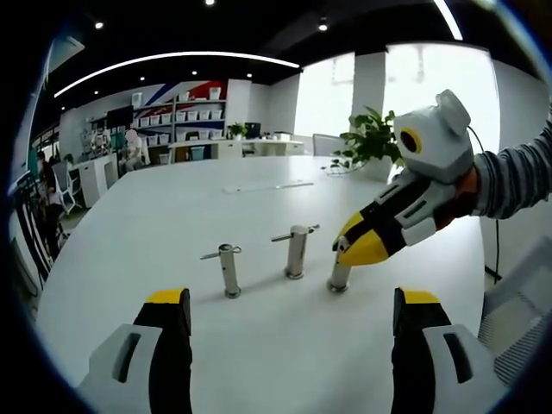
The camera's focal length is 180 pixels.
Could you tell me how far apart the surface at (180, 177) and the surface at (264, 109) really are?
=> roughly 585 centimeters
Could you tell me how far apart the surface at (348, 182) and the surface at (183, 139) really are?
=> roughly 490 centimeters
Could you tell me how far apart the surface at (342, 102) and the surface at (425, 297) really are?
=> roughly 396 centimeters
How far off is the surface at (264, 109) from whoever took this picture?
=> roughly 543 centimeters
Estimate depth: the surface at (184, 137).
=> roughly 407 centimeters
How much distance separates the camera from the surface at (425, 297)?
=> roughly 7 centimeters
How far does the camera sit from the surface at (180, 177)?
=> roughly 60 centimeters
Is the surface at (342, 102) less than 200 centimeters away from where the picture was taken?
=> no
